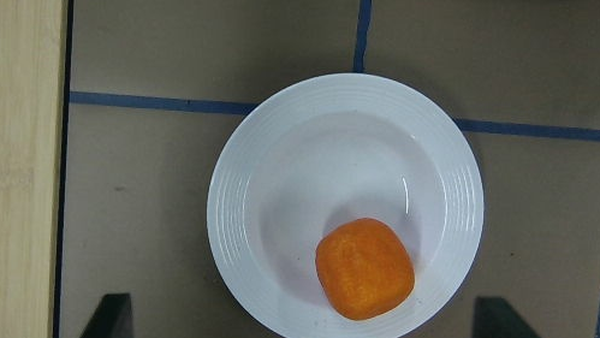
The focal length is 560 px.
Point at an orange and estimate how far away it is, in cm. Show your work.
Pixel: (366, 274)
Opposite edges: (342, 225), (385, 311)
Apparent size = sqrt((385 - 342)^2 + (311 - 225)^2) = 96 px
Real size: about 7.0 cm
Depth = focal length * real size / apparent size = 560 * 7.0 / 96 = 40.8 cm
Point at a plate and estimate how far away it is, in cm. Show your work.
Pixel: (342, 148)
Opposite edges: (207, 211), (482, 211)
Apparent size = 482 - 207 = 275 px
Real size: about 22.1 cm
Depth = focal length * real size / apparent size = 560 * 22.1 / 275 = 45.0 cm
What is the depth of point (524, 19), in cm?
46.3
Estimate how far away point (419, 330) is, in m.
0.491
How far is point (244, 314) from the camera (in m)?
0.482
